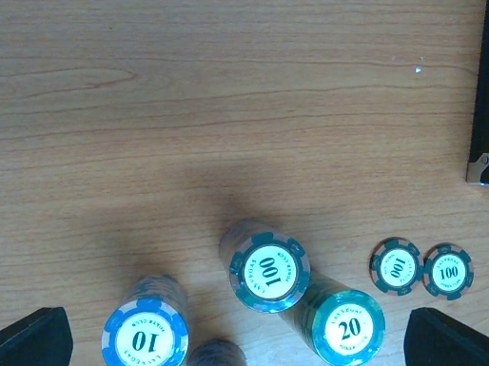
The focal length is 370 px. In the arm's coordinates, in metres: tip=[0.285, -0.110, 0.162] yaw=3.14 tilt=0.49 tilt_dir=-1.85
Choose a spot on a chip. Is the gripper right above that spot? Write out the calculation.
Chip: at (396, 261)
Where the gripper would land: (205, 257)
Offset right in the picture ≈ 0.133 m
Offset up in the picture ≈ -0.005 m
Picture right, in the arm's axes = (cos(yaw), sin(yaw)) = (cos(3.14), sin(3.14)) = (-1.000, 0.002)
Picture up, in the arm's axes = (-sin(yaw), cos(yaw)) = (-0.002, -1.000)
Move = offset right × picture right + offset up × picture up = 0.133 × (-1.000, 0.002) + (-0.005) × (-0.002, -1.000) = (-0.133, 0.005) m
New position = tip + move = (0.285, -0.110) + (-0.133, 0.005) = (0.152, -0.105) m
Distance to move = √((-0.133)² + 0.005²) = 0.133 m
Lined up (within 0.02 m)? 0.133 ≥ 0.02, so no
